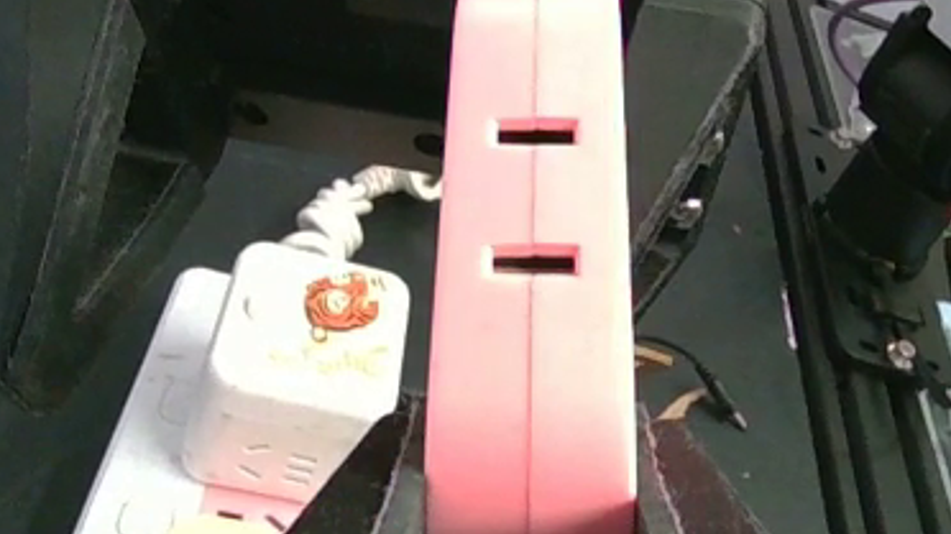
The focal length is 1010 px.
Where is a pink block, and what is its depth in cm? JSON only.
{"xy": [530, 415], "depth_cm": 7.8}
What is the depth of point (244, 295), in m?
0.31
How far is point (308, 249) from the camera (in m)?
0.41
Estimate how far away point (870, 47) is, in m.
0.80
